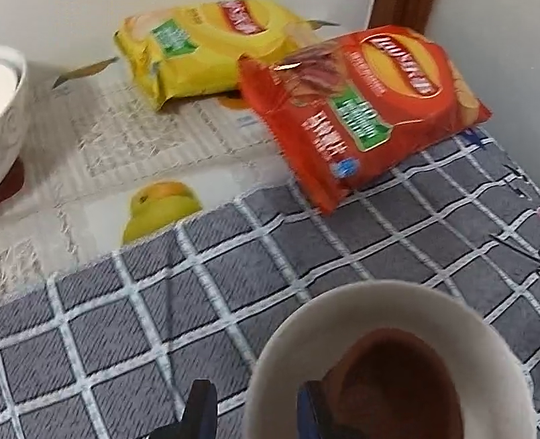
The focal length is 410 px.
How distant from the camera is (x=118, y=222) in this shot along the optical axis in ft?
0.775

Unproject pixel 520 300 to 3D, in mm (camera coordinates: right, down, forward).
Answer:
(159, 45, 223)

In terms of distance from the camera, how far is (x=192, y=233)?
0.770ft

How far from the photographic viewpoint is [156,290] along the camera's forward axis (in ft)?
0.693

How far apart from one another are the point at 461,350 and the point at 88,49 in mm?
399

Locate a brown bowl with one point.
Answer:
(404,400)

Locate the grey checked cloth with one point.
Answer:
(129, 333)

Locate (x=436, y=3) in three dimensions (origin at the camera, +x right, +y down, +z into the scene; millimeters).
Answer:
(216, -293, 461)

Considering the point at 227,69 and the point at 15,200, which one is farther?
the point at 227,69

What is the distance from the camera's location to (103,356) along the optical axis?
0.610 ft

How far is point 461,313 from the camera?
16.4 cm

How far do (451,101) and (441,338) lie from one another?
19.9 cm

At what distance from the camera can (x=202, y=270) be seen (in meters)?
0.223

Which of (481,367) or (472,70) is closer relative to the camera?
(481,367)

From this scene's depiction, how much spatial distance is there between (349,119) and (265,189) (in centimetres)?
6.9

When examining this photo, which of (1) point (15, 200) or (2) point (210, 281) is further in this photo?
(1) point (15, 200)

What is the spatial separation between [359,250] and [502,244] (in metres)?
0.113

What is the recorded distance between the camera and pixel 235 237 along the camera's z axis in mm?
235

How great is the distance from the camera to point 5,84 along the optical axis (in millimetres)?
259
